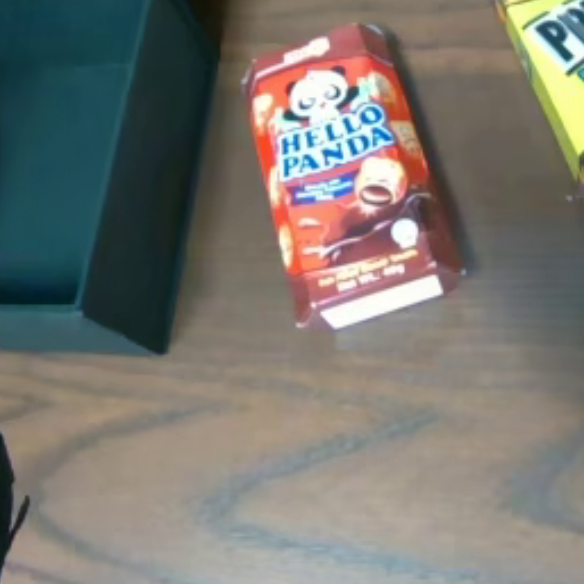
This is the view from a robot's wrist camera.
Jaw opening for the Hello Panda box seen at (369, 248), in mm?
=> approx. 77 mm
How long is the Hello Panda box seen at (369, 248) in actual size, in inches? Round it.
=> approx. 6 in
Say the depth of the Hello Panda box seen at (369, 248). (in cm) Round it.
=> approx. 33 cm
